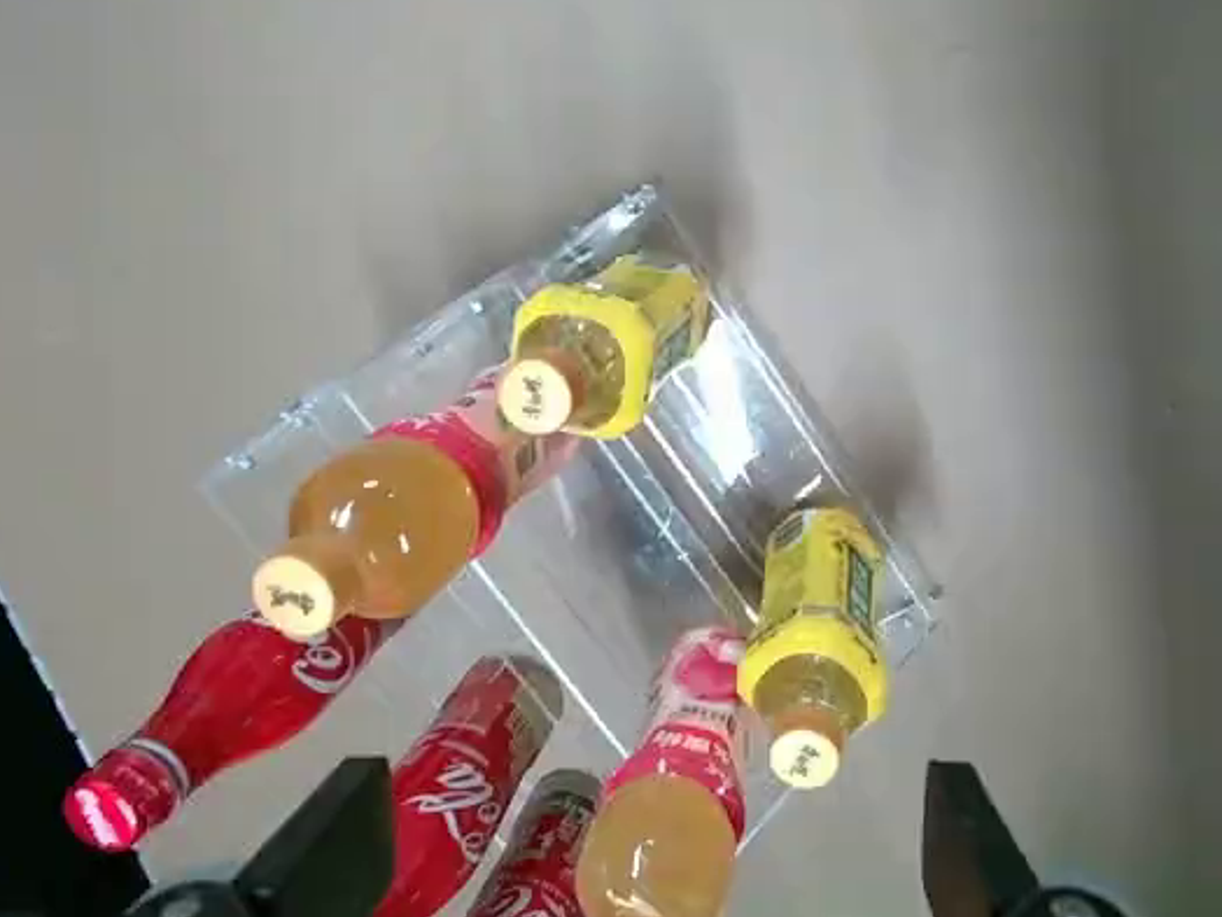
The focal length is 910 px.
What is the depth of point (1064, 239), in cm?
49.2
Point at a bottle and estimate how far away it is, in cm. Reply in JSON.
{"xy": [665, 831], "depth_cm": 37.0}
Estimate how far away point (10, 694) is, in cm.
72.8
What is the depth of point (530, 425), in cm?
34.0
